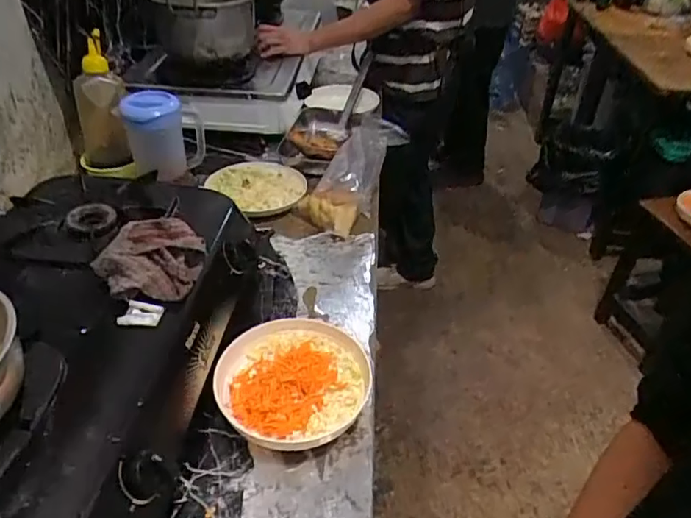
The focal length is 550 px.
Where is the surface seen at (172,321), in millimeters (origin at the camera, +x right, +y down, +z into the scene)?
(-207, 75, 656)

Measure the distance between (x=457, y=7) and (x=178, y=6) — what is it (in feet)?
2.121

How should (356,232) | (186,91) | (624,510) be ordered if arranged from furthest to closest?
1. (186,91)
2. (356,232)
3. (624,510)

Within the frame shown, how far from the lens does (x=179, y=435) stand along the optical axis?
2.017ft

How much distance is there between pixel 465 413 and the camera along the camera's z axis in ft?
5.150

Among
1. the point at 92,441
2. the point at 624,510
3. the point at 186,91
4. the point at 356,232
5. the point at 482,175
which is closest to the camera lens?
the point at 624,510

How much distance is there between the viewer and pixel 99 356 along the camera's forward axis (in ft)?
1.971

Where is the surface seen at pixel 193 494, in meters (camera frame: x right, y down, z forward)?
(-0.164, 0.254, 0.591)

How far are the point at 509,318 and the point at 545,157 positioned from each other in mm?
669

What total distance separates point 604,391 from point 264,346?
127.7 centimetres

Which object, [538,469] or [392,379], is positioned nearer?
[538,469]

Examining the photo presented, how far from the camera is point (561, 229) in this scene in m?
2.025

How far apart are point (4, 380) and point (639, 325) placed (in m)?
1.767

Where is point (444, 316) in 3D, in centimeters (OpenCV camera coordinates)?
(32.6, 19.0, 180.2)

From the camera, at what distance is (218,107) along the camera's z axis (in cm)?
112.3

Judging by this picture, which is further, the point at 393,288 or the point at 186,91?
the point at 393,288

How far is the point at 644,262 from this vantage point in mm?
1844

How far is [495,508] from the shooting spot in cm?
137.5

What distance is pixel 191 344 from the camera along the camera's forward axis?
65.7cm

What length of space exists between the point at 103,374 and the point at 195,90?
2.304 ft

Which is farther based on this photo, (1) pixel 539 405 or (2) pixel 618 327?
(2) pixel 618 327

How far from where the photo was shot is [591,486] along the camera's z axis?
42.0 cm

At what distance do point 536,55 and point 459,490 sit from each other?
210.9 centimetres
